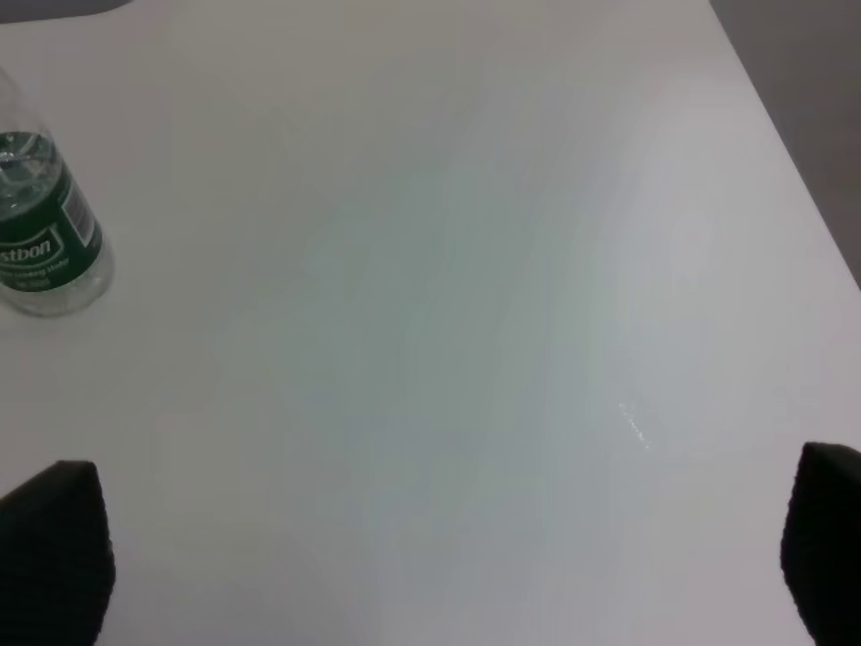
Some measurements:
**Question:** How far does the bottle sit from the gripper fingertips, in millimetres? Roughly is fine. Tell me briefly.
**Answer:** Something like 305 mm.

